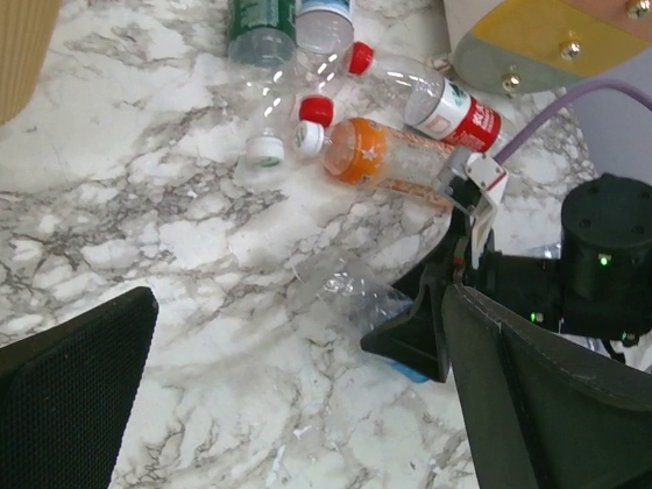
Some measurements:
Query: Is the white label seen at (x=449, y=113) right or left of the gripper's fingertips from this viewpoint?
Result: right
Query: Would the gripper's fingertips need to travel more than 0.2 meters in a straight line to reach the orange bottle?
Result: yep
